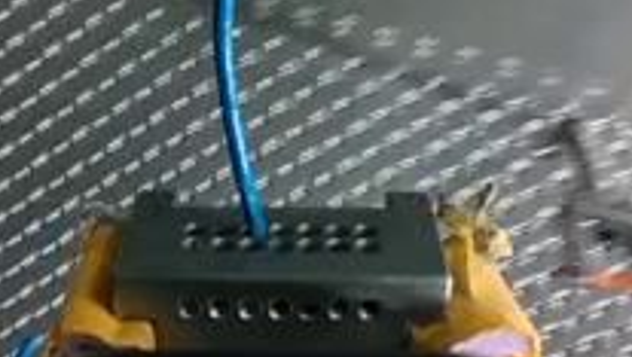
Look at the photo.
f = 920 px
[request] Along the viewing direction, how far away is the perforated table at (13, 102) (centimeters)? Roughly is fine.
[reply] 48 centimeters
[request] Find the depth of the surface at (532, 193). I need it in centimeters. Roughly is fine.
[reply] 45 centimeters
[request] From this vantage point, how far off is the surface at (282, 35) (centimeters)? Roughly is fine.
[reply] 45 centimeters
